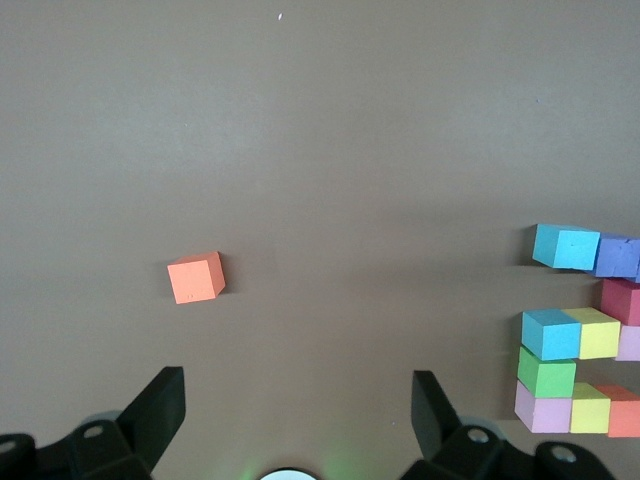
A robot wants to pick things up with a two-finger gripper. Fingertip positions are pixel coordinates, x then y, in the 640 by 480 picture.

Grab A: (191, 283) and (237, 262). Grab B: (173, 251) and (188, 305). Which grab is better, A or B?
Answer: B

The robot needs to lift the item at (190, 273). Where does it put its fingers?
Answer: [[174, 258], [222, 294]]

